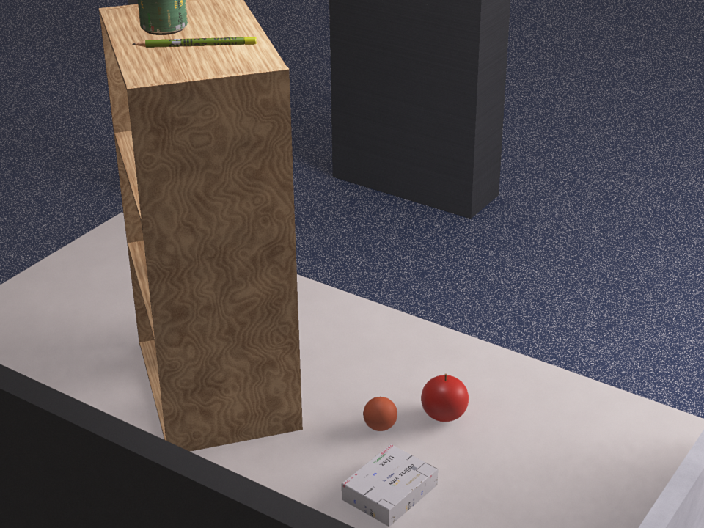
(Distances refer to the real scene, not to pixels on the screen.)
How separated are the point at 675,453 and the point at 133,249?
72.5cm

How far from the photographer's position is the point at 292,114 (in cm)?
417.1

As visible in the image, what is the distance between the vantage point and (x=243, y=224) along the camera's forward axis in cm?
138.1

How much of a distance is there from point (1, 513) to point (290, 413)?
62.7 cm

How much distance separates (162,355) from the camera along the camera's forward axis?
4.717 feet

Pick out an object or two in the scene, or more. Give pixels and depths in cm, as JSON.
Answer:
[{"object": "box", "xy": [389, 485], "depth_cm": 142.7}, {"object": "ball", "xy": [380, 413], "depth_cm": 152.4}]

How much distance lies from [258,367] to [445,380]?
0.236 m

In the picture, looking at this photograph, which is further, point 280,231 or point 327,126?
point 327,126

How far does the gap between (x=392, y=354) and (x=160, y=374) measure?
14.42 inches

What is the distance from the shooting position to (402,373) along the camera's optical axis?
165.2cm

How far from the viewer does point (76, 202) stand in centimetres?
366.0

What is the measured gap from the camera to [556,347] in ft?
9.874

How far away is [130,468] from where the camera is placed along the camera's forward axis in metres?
0.809

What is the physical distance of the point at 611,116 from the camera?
4.134 m

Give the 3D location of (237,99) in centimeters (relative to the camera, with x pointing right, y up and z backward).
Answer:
(-12.0, 17.2, -130.2)

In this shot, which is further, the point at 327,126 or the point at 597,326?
the point at 327,126

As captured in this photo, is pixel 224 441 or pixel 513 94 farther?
pixel 513 94

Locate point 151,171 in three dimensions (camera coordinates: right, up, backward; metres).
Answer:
(-0.212, 0.098, -1.316)
